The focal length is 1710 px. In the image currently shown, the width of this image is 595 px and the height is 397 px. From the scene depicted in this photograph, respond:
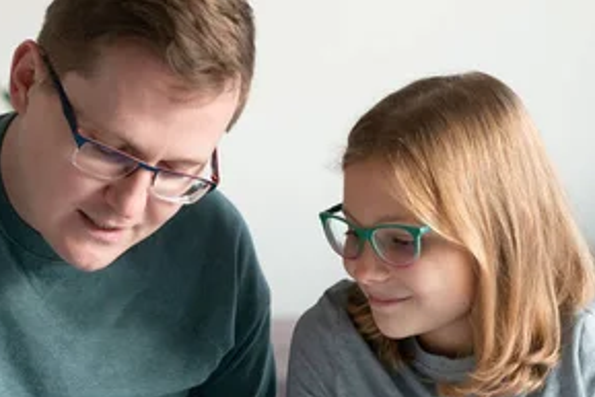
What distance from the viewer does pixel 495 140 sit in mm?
1736

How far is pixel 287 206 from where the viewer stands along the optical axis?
4933 mm

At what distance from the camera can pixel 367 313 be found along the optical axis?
5.93 ft

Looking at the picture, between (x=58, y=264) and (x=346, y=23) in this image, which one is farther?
(x=346, y=23)

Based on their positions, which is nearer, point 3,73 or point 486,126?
point 486,126

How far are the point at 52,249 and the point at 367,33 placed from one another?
10.9ft

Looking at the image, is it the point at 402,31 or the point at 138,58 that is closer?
the point at 138,58

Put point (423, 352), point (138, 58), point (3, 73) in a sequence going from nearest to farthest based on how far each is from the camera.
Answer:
1. point (138, 58)
2. point (423, 352)
3. point (3, 73)

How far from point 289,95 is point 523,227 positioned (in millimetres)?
3170

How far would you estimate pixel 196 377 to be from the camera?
1.69m

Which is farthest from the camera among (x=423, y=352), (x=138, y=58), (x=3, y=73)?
(x=3, y=73)

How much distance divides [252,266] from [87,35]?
1.12 feet

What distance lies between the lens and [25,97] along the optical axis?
1.59 m

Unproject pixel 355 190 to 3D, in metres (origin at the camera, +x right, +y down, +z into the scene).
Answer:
(0.06, -0.01, 1.72)

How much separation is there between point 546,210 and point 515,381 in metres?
0.19

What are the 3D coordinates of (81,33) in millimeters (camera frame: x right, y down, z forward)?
(-187, -143, 1514)

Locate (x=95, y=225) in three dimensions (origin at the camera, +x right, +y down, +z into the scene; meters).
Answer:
(-0.18, 0.02, 1.54)

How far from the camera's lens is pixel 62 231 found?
1.56 meters

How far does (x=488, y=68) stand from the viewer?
4.93m

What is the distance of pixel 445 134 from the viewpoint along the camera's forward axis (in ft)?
5.61

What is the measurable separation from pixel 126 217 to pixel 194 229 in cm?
21

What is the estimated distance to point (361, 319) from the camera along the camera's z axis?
181 cm

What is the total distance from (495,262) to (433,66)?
10.6 feet
